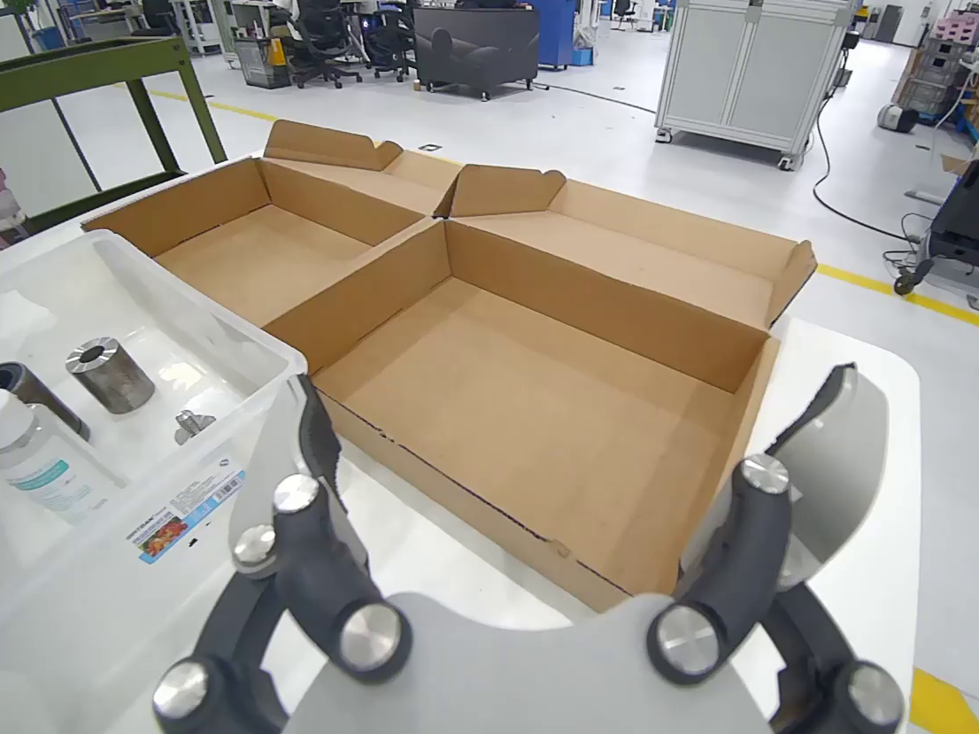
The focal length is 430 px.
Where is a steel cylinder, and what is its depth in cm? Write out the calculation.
Pixel: (110, 376)
Opposite edges: (82, 345), (142, 406)
Size in pixels = √((142 - 82)² + (406 - 345)²) = 86 px
Real size ≈ 6.3 cm
Depth = focal length · real size / size in pixels = 430 · 6.3 / 86 = 31.5 cm
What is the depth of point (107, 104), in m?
3.234
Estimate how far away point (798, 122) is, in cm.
226.7
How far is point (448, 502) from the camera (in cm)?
26.4
